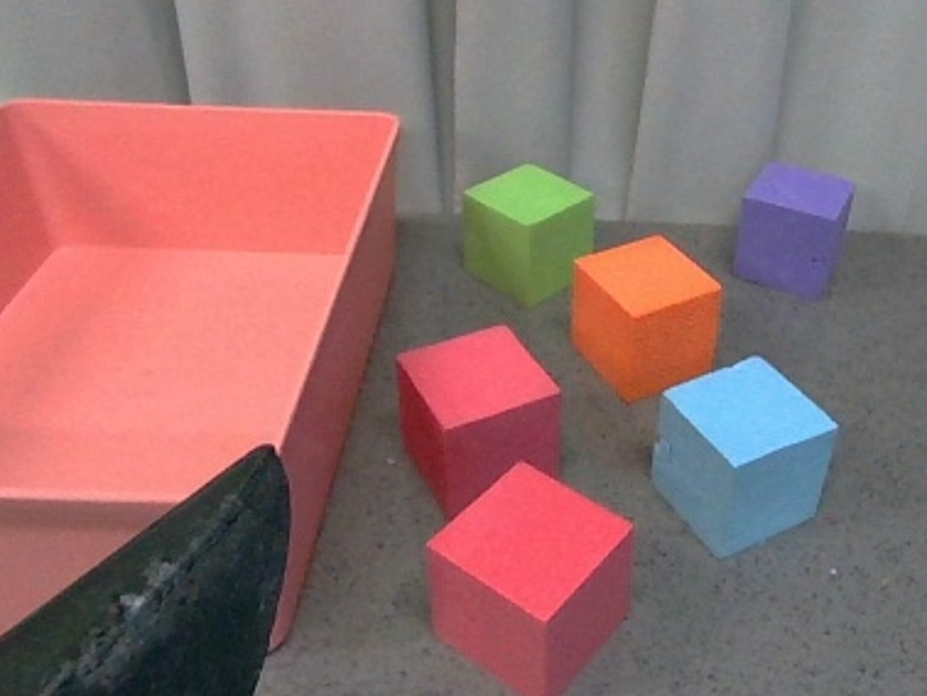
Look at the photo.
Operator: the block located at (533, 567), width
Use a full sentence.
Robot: Width-wise, the block located at (533, 567) comes in at 0.082 m.
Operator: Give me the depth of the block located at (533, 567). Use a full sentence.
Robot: The block located at (533, 567) lies at roughly 0.372 m from the camera.
